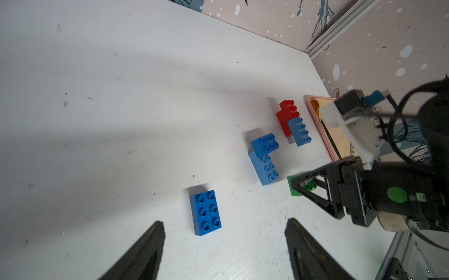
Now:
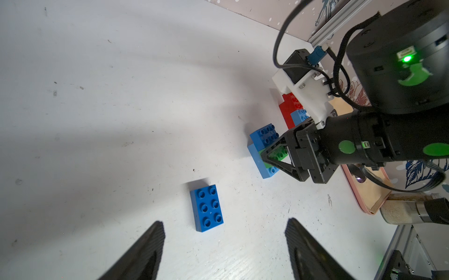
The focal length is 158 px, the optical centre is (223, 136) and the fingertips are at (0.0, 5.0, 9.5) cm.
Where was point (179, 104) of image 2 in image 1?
[180, 113]
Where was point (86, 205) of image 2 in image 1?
[91, 208]
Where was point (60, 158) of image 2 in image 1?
[69, 163]
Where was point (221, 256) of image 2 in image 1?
[219, 260]
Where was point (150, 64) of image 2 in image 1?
[154, 75]
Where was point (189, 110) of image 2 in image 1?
[189, 119]
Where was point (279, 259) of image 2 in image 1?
[276, 264]
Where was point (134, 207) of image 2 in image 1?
[137, 210]
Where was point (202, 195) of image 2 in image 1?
[201, 200]
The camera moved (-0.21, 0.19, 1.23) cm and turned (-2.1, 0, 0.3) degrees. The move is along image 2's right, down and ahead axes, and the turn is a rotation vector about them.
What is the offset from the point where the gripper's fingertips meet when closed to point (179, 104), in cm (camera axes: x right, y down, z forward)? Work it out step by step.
Match in image 1: (180, 113)
Lens distortion: small
With the camera's turn undone = (180, 113) rotated by (2.1, 0, -0.3) degrees = (180, 107)
Disparity in y = 107 - 104 = 3 px, too small to triangulate
Depth: about 25.8 cm
Right of the camera: about -7.2 cm
Down from the camera: about -5.0 cm
From the fingertips = (right, down, depth) - fingertips = (-7.2, -5.0, 25.8) - (0.0, 5.0, 9.5) = (-7.2, -10.0, 16.3) cm
Between the fingers? no
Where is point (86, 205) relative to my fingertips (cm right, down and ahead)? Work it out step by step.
Match in image 1: (91, 208)
Lens distortion: small
With the camera's turn undone = (91, 208) rotated by (2.1, 0, -0.3) degrees = (93, 202)
Disparity in x = 93 - 86 = 7 px, too small to triangulate
Depth: about 16.1 cm
Right of the camera: about -14.0 cm
Down from the camera: about 6.6 cm
From the fingertips = (right, down, depth) - fingertips = (-14.0, 6.6, 16.1) - (0.0, 5.0, 9.5) = (-14.0, 1.6, 6.6) cm
Between the fingers? no
